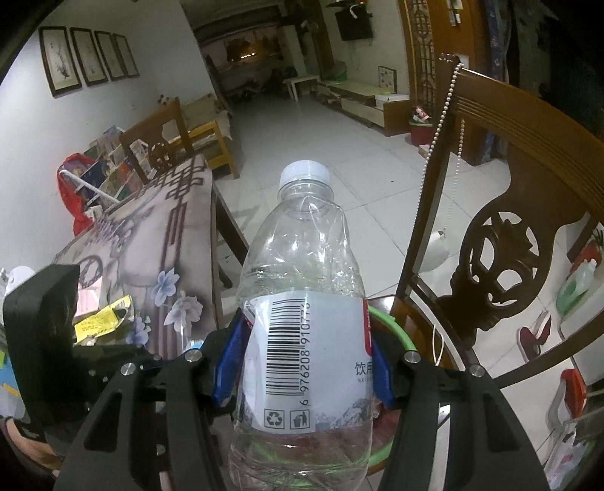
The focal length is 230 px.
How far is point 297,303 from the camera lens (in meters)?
0.089

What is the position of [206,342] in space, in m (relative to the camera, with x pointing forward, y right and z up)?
(0.086, -0.040, -0.037)

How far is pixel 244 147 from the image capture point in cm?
249.6

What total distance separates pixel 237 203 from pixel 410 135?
182.3 cm

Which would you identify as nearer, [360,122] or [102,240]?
[102,240]

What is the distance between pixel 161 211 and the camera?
449 millimetres

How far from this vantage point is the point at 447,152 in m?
0.298

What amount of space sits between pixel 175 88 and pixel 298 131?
6.832 feet

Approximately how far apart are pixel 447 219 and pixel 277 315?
1.451 metres

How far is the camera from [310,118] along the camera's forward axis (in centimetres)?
275.5

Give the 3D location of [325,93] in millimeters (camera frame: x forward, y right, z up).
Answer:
(2844, 340, 2393)

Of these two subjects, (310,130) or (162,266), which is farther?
(310,130)

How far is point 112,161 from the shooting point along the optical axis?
107.4cm

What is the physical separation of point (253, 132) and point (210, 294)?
313.0 cm

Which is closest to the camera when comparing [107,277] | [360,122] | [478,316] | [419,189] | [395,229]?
[478,316]

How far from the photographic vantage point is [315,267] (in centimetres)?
10.1

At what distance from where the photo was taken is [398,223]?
4.175 feet

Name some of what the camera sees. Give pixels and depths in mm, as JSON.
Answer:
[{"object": "white cap", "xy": [305, 172], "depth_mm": 135}]
